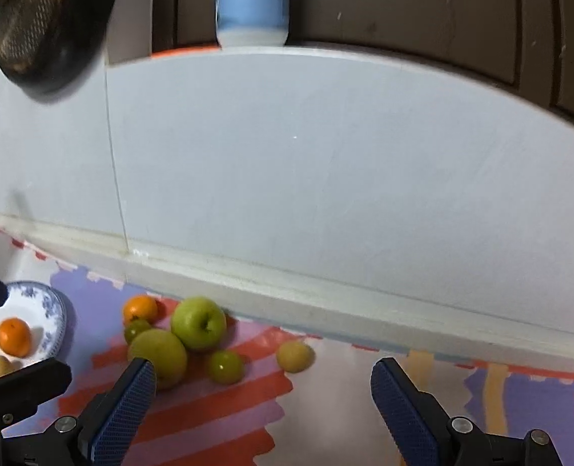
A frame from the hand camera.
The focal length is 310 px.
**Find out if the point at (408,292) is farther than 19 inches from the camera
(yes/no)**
no

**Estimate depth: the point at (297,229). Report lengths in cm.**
25.6 centimeters

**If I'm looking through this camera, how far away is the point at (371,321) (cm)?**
25.8 centimeters

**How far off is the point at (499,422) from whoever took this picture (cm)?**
19.4 centimeters

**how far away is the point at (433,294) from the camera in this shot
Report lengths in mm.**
247 millimeters

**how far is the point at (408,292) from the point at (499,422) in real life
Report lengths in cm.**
15.8 centimeters

